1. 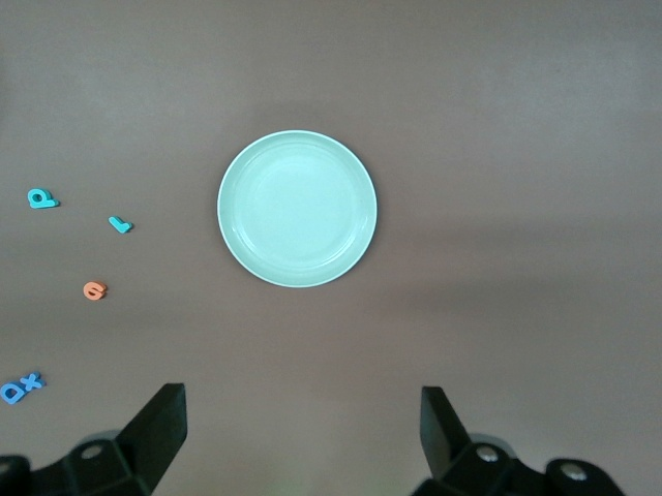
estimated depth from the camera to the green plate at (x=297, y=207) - 52 centimetres
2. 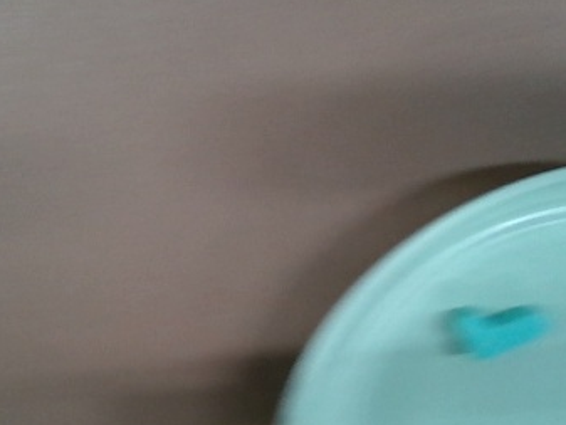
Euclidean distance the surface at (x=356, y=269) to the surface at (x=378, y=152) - 4 centimetres
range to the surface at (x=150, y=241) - 20 centimetres
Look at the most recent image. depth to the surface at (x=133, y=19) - 19 centimetres
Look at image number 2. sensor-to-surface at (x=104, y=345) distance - 21 centimetres
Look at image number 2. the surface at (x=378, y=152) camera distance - 20 centimetres
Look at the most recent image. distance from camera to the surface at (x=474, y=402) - 21 centimetres
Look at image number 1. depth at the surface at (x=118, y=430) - 60 centimetres
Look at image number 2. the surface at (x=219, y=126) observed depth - 19 centimetres
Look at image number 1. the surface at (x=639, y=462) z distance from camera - 62 centimetres
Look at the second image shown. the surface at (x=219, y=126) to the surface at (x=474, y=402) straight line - 12 centimetres
